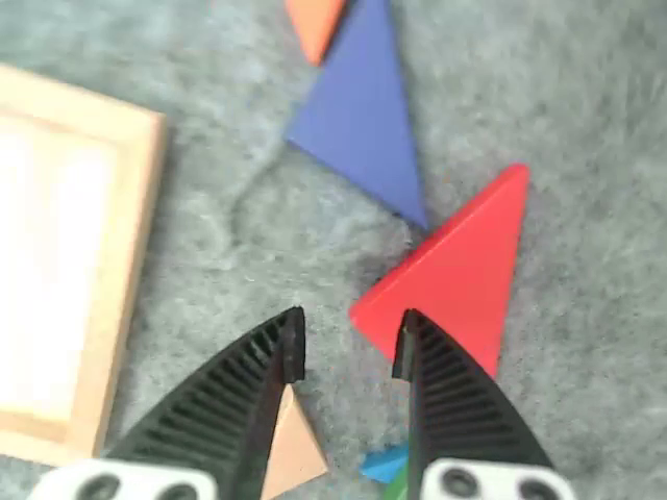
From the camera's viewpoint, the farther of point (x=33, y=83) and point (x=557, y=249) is point (x=557, y=249).
